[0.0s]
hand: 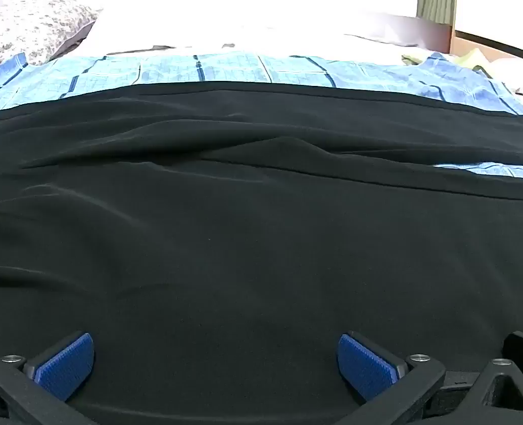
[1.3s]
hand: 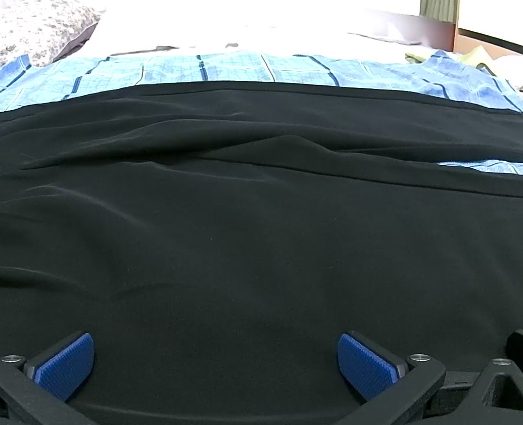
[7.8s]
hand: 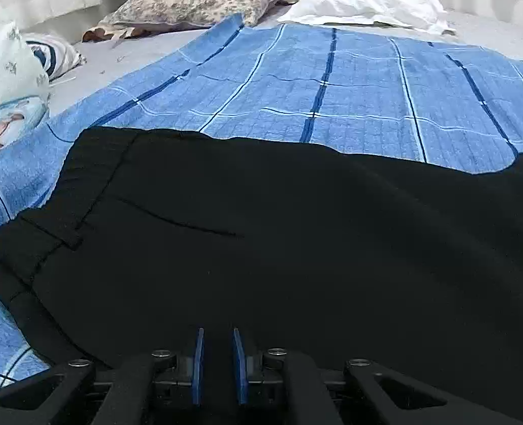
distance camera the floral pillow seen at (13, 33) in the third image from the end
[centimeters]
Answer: 84.4 cm
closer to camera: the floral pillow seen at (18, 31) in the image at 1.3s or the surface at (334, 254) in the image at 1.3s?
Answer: the surface at (334, 254) in the image at 1.3s
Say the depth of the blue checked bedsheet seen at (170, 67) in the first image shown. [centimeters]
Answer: 60.8 cm
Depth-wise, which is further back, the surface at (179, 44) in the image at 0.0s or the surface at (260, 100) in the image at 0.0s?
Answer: the surface at (179, 44) in the image at 0.0s
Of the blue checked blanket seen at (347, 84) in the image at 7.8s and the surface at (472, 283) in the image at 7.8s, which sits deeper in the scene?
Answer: the blue checked blanket seen at (347, 84) in the image at 7.8s
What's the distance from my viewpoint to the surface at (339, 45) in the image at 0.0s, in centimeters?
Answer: 121.9 cm
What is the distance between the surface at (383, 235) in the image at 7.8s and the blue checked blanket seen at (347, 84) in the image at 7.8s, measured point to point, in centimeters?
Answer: 30.0 cm
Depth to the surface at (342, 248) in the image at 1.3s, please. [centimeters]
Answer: 19.0 cm
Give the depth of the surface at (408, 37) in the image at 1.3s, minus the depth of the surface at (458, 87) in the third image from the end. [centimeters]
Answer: 103.6 cm
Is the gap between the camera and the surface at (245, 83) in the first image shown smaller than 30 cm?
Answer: no
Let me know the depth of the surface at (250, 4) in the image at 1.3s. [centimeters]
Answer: 151.1 cm
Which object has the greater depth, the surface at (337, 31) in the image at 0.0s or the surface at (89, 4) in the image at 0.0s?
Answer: the surface at (337, 31) in the image at 0.0s
